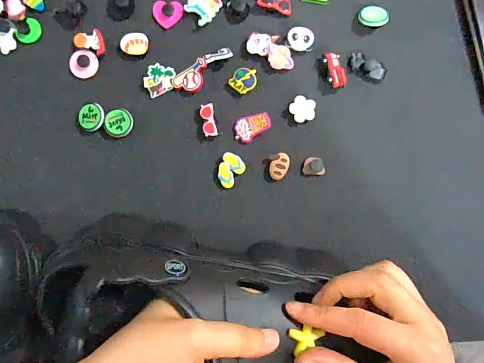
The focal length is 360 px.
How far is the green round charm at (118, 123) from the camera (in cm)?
33.0
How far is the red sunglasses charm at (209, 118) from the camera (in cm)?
33.0
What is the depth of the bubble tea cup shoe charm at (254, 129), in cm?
32.6
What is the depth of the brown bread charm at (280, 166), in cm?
32.6
